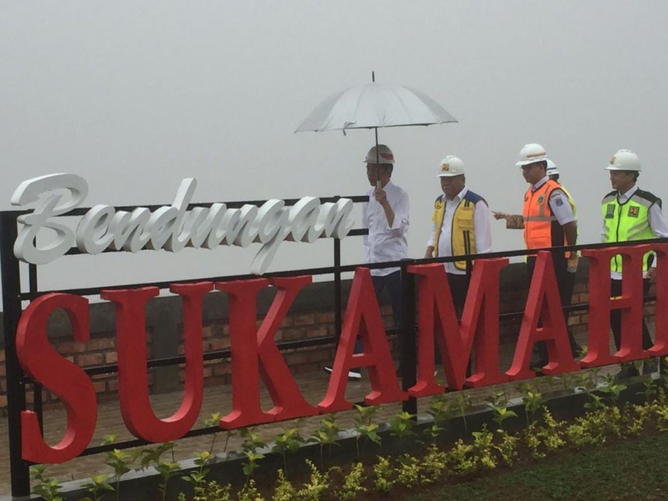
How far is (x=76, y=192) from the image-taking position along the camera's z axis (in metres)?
5.47

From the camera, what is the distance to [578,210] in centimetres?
1078

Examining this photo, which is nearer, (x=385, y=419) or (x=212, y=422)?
(x=212, y=422)

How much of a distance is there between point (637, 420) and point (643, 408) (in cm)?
22

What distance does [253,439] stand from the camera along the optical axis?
19.8 feet

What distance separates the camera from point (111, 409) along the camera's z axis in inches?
311

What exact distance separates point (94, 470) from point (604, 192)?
19.9 feet

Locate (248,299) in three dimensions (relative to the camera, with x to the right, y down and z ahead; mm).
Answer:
(-425, 240, 5979)

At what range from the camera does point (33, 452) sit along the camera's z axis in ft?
17.4

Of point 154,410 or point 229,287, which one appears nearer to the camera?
point 229,287

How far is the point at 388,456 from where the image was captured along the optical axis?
6.45 metres

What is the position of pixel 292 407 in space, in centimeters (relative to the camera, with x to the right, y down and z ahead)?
(-21, 80, 614)

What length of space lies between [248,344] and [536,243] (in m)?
3.44

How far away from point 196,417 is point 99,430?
5.87 feet

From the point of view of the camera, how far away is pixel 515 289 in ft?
33.5

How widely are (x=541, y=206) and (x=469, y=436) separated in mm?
2411

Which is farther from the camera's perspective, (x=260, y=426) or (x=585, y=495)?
(x=260, y=426)

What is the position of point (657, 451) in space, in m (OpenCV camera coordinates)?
(1.78, 1.11, 6.63)

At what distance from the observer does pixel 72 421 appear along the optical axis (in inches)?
215

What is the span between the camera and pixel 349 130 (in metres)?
8.97

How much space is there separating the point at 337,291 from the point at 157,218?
5.38ft
